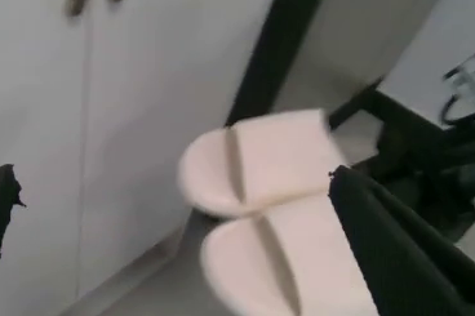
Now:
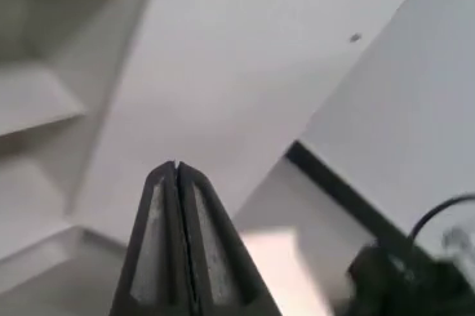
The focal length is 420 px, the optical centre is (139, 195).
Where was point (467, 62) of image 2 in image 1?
out of view
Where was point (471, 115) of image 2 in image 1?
out of view
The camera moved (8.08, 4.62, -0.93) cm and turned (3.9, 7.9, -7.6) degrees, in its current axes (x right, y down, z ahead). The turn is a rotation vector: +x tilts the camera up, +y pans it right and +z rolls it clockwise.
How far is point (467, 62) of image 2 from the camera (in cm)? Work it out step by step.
Match in image 1: out of view, so can't triangulate
Depth by eye ≈ 105.6 cm
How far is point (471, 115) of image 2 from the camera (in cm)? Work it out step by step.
Match in image 1: out of view, so can't triangulate
Depth by eye ≈ 108.3 cm
